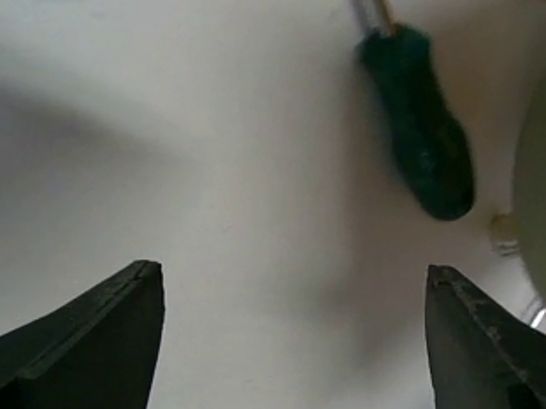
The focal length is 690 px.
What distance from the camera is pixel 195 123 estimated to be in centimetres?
21.6

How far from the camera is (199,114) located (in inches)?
8.48

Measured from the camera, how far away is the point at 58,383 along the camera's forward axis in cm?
9.4

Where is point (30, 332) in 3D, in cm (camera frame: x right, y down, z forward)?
(-3.6, 1.9, 10.5)

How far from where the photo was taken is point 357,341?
35.6 cm

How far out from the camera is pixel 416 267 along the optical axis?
35.7 cm

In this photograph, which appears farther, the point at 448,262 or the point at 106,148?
the point at 448,262

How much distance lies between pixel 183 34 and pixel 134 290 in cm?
9.3

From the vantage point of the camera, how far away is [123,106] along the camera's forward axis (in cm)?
19.6

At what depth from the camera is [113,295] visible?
12.3cm

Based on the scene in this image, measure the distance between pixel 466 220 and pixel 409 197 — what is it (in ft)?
0.207

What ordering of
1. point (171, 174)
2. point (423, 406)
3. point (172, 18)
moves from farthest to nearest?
1. point (423, 406)
2. point (171, 174)
3. point (172, 18)

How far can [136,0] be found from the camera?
18.2cm

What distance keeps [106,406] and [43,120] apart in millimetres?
94

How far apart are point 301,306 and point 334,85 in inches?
4.18

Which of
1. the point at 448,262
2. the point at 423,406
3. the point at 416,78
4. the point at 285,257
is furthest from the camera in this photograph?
the point at 423,406

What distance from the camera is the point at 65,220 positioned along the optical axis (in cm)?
20.4

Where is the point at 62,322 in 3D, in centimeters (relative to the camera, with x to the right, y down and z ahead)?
(-3.2, 1.8, 10.9)

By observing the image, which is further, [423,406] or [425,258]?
[423,406]

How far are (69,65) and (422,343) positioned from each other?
295 mm

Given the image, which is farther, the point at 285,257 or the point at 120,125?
the point at 285,257

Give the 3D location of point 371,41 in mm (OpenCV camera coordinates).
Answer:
(35, -58, 243)

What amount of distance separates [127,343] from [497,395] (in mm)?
67
